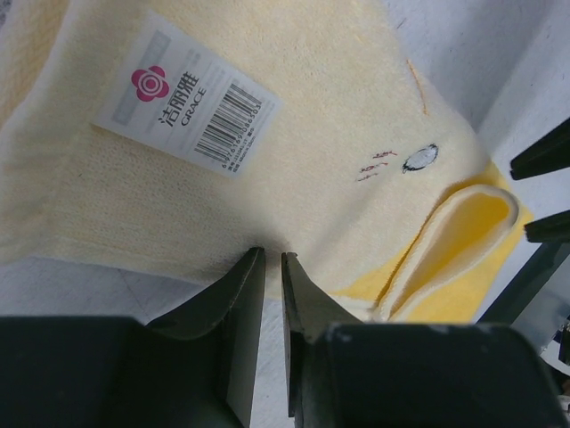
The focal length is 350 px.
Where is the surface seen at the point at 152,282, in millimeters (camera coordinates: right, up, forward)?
(-49, -24, 132)

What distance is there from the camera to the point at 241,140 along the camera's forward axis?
4.82 inches

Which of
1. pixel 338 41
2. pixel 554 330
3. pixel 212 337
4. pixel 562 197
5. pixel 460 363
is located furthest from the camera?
pixel 554 330

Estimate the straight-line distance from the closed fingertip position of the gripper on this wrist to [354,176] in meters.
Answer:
0.054

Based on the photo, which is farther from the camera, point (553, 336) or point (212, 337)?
point (553, 336)

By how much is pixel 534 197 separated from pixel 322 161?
0.897 feet

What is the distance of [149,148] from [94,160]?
0.016 m

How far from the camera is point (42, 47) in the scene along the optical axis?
0.258ft

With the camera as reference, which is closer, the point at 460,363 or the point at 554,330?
the point at 460,363

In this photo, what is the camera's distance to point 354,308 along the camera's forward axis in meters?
0.212

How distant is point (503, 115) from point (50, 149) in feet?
0.798

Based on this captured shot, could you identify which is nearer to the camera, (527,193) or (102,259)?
(102,259)

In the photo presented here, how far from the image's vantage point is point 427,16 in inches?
5.79

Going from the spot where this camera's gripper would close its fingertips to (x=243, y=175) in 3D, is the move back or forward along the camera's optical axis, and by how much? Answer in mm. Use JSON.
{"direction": "back", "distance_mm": 20}

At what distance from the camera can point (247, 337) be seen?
108 millimetres

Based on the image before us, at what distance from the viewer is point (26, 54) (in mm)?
78

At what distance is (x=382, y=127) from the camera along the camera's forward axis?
15.5cm

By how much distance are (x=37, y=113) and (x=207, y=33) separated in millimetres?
49

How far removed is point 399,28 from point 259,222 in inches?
3.82

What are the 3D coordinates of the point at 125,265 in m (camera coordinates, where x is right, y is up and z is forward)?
(-0.055, -0.016, 0.120)

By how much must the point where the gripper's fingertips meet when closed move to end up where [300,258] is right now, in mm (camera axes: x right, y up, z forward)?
(13, -2, 16)

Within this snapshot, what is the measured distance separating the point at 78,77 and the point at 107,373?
0.268ft

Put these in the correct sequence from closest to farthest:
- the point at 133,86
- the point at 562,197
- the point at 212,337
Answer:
the point at 212,337, the point at 133,86, the point at 562,197

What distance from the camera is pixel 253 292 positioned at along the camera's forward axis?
12.6 centimetres

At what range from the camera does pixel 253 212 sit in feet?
0.458

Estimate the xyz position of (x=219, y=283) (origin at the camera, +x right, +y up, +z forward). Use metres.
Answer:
(-0.019, -0.019, 0.103)

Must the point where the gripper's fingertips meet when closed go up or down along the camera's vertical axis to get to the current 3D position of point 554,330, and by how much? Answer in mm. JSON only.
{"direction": "down", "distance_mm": 226}
